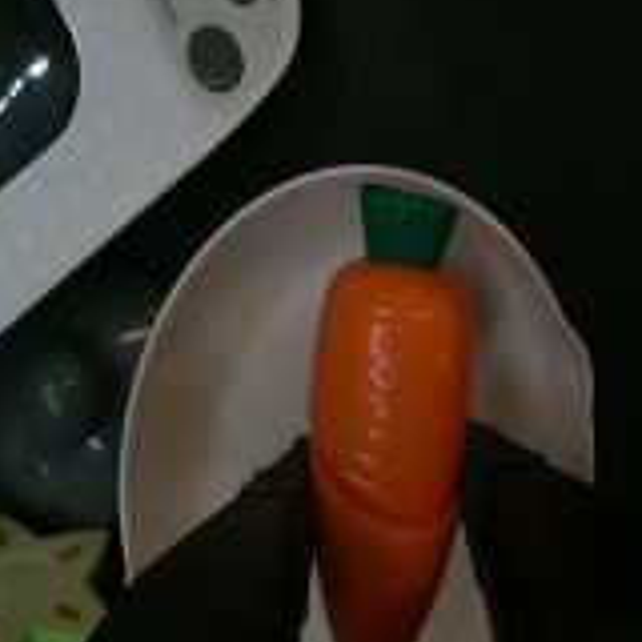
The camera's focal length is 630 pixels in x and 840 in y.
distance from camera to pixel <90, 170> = 14.9 cm
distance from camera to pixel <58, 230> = 14.9 cm
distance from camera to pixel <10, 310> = 14.7 cm
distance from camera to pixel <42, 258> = 14.8 cm
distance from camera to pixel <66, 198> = 14.9 cm
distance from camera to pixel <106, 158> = 14.9 cm
